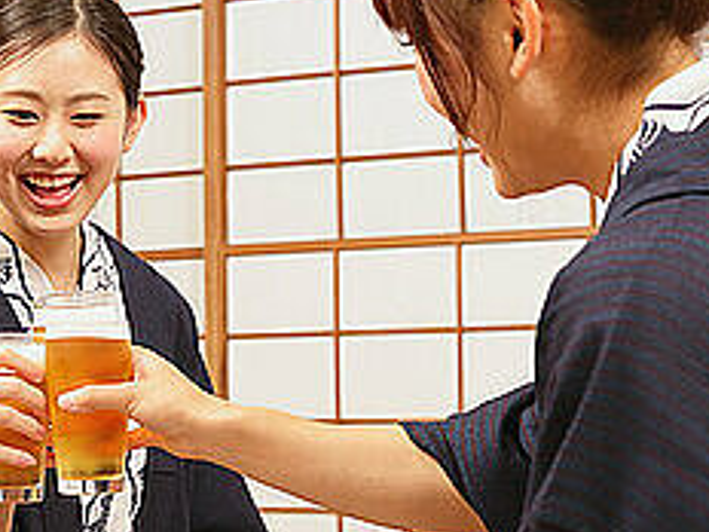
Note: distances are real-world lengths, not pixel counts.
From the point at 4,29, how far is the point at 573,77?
138 centimetres

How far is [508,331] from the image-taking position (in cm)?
450

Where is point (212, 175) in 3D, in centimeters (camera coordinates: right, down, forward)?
(-36, -23, 482)

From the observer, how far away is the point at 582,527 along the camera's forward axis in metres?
1.12

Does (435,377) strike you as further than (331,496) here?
Yes

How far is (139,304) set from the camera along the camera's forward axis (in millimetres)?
2684

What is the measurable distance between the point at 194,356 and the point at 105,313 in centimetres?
99

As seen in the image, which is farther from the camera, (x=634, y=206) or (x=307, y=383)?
(x=307, y=383)

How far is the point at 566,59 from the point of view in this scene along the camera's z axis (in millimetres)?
1387

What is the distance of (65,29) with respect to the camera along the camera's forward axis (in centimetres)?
259

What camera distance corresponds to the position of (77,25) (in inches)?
102

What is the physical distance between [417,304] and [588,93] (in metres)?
3.23

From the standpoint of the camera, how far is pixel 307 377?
4.74 m

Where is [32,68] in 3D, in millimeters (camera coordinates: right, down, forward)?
(-437, -268, 2573)

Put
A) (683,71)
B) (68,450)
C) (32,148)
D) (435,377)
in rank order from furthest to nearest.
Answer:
(435,377) → (32,148) → (68,450) → (683,71)

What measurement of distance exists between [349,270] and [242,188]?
360 mm

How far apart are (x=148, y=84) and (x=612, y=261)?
3896 millimetres

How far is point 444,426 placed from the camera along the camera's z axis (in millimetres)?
1728

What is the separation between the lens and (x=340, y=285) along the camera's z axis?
4715 mm

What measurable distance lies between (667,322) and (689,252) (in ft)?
0.18

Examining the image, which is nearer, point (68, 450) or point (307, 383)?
point (68, 450)

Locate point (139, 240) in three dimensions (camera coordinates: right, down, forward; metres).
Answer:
(-0.56, -0.07, 4.96)

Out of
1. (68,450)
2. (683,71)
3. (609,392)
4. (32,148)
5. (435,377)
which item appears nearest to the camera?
(609,392)
